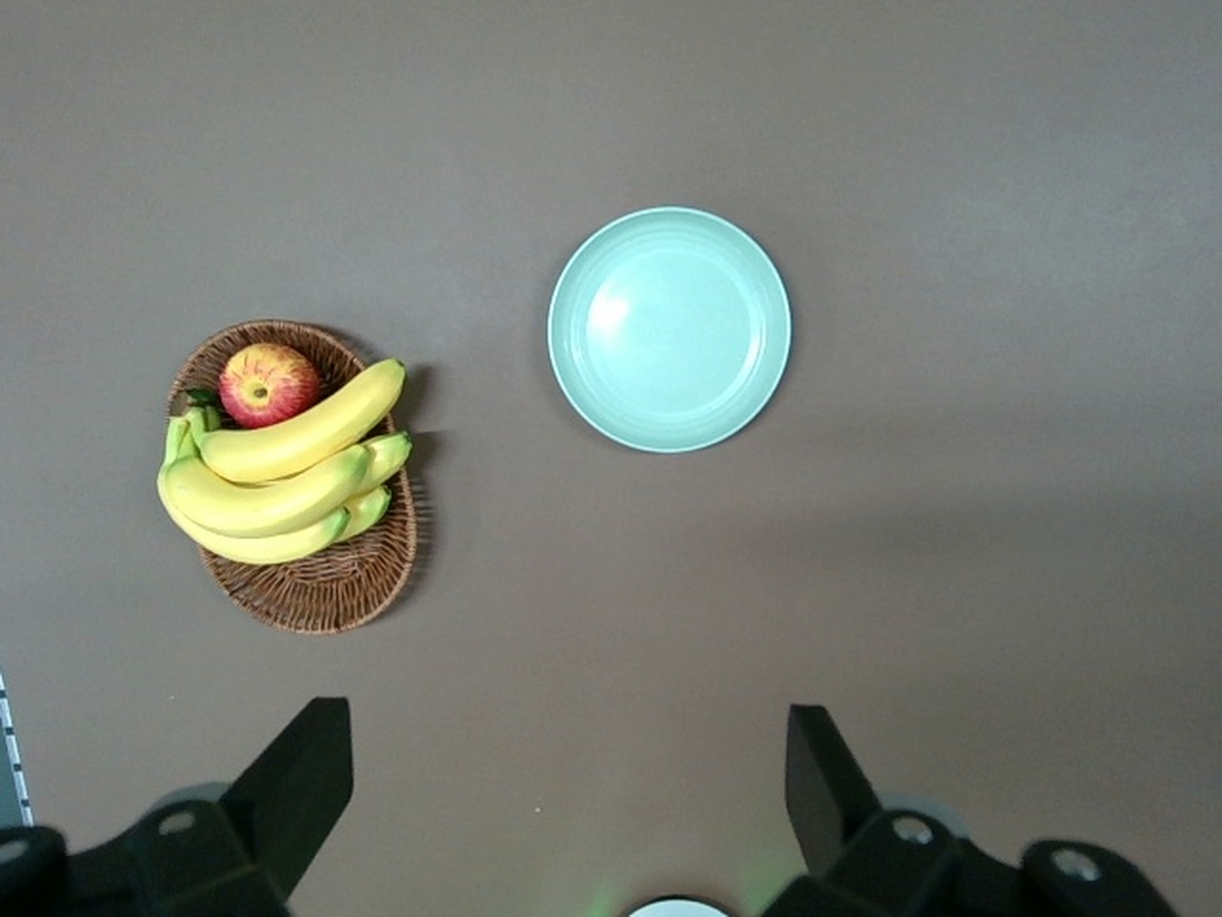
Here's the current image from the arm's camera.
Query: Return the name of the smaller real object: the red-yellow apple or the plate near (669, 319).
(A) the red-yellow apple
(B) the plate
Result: A
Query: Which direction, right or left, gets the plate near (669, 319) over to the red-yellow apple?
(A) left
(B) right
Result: A
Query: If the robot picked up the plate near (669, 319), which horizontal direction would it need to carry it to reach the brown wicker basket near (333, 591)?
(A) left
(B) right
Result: A
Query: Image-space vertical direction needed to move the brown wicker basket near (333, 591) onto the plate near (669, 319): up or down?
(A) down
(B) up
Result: B
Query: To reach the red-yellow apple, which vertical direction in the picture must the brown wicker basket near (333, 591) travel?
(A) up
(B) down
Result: A
